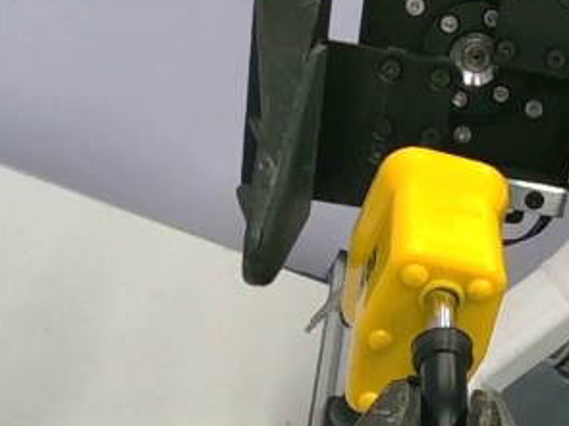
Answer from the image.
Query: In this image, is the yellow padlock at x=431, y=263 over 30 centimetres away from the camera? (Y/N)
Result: N
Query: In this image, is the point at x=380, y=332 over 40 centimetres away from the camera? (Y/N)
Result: N
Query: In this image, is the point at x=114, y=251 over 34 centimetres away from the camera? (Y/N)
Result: Y
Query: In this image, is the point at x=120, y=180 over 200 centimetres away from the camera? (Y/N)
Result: N
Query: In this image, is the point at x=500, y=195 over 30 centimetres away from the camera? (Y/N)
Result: N
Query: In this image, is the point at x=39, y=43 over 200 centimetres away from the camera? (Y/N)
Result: N
